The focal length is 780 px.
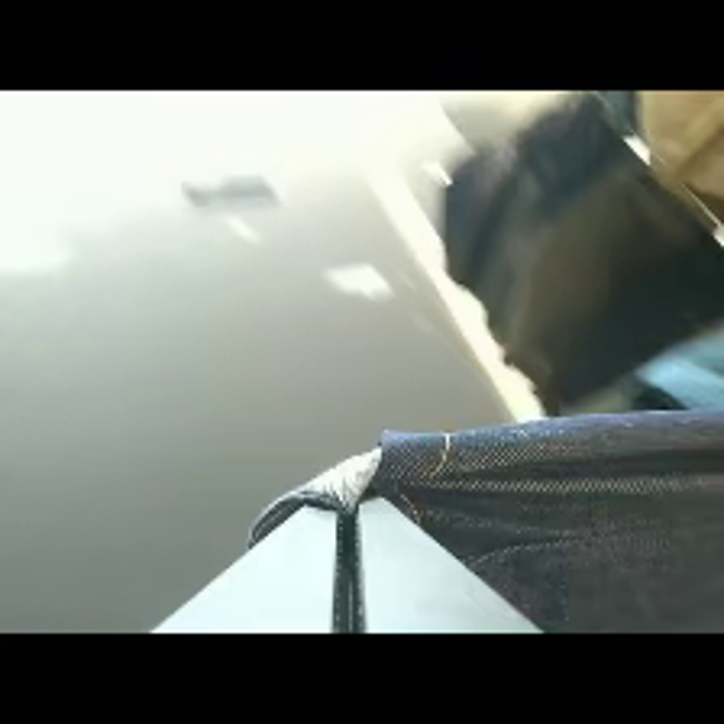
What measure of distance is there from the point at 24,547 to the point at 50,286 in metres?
0.279

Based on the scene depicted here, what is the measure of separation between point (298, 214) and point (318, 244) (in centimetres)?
5.0

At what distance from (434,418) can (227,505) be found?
8.92 inches

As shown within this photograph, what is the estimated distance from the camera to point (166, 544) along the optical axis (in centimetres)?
62.7

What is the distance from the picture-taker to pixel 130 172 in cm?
89.1

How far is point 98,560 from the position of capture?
0.608m

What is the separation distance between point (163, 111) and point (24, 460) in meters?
0.514

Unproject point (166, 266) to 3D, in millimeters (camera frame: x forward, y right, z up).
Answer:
(813, -179, 113)

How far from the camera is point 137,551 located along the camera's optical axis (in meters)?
0.619

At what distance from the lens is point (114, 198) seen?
86.0 centimetres

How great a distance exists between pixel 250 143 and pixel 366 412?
1.351 ft

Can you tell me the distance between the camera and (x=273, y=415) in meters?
0.725

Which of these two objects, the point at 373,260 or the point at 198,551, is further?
the point at 373,260

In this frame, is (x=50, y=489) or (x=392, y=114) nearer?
(x=50, y=489)

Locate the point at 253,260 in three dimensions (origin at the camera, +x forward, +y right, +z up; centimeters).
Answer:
(84.5, -9.1, 12.5)

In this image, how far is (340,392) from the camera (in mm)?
756

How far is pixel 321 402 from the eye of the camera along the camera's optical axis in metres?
0.745

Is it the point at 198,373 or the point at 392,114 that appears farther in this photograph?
the point at 392,114

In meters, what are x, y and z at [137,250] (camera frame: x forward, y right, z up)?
(0.819, -0.211, 0.131)

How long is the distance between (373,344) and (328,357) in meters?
0.055

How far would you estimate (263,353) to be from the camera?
76.6 cm
